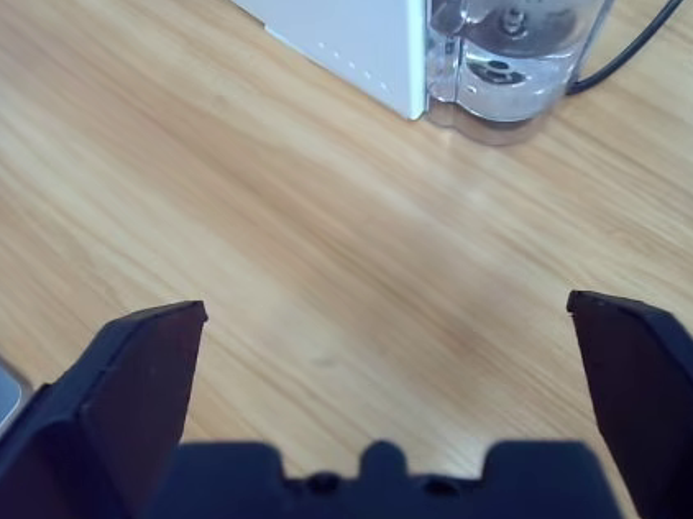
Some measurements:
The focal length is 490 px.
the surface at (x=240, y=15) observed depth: 36.3 cm
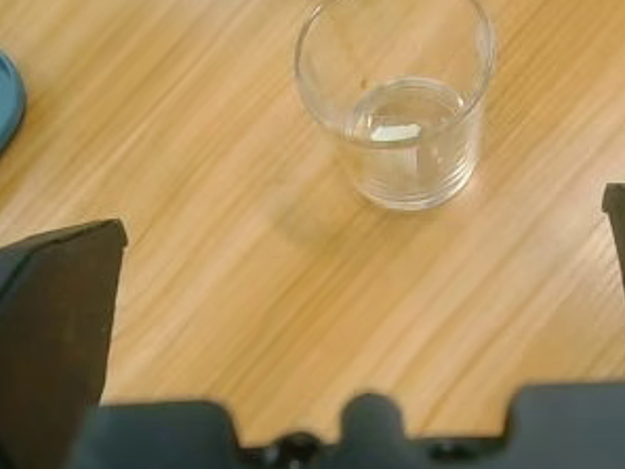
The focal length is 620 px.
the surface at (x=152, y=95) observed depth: 34.3 cm
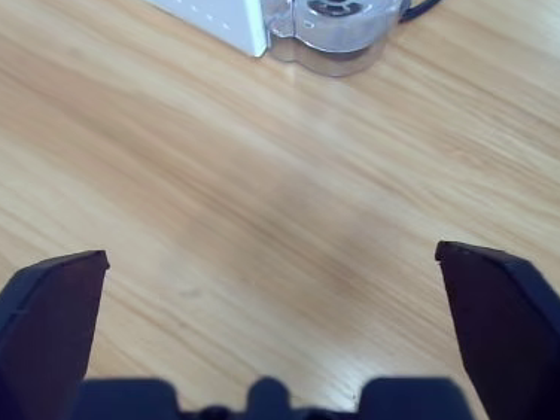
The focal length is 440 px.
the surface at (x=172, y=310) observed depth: 26.6 cm
